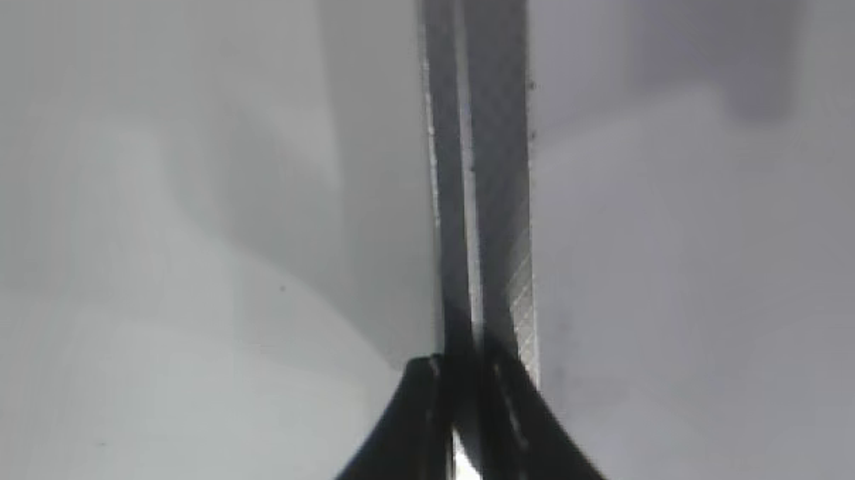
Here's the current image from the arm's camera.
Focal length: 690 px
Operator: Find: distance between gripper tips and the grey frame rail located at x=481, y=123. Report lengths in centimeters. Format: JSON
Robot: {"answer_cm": 5.3}
